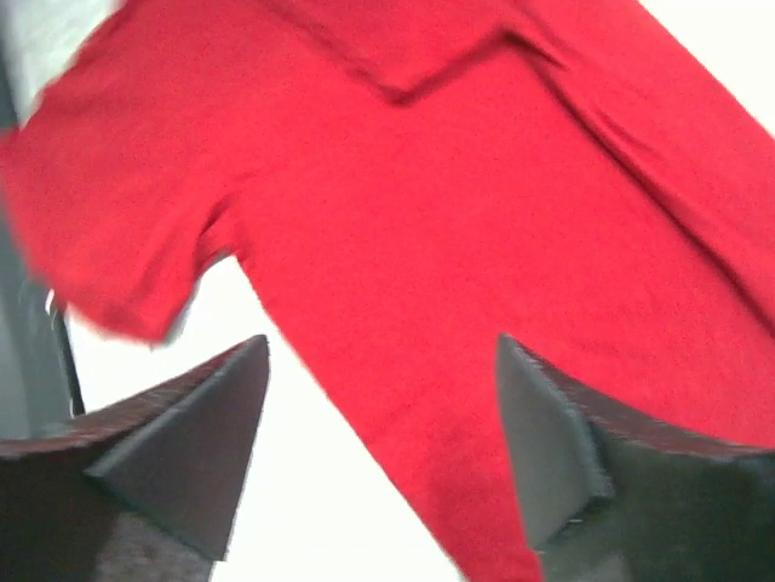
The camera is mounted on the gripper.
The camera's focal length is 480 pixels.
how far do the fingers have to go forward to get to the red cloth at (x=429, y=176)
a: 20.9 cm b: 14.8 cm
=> a
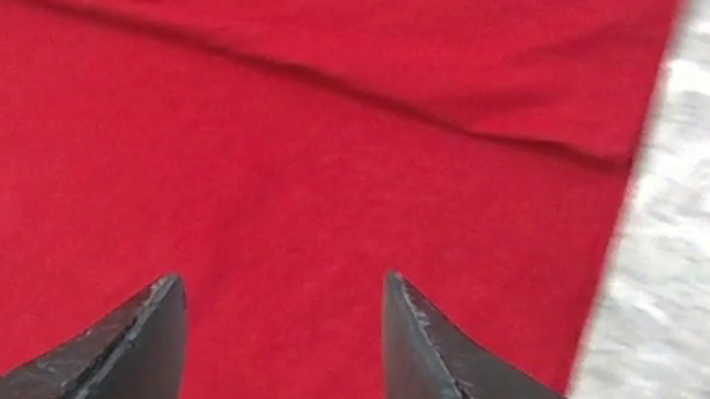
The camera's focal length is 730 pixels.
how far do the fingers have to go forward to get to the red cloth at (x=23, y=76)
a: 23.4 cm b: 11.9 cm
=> a
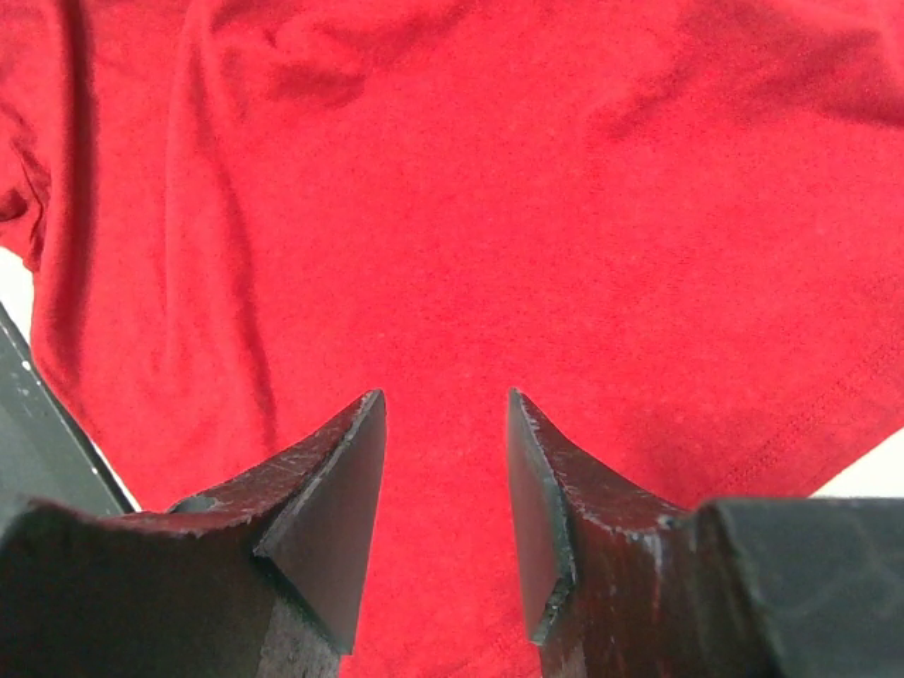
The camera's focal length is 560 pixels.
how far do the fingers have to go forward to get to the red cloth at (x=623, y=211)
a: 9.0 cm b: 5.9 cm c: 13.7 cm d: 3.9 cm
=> c
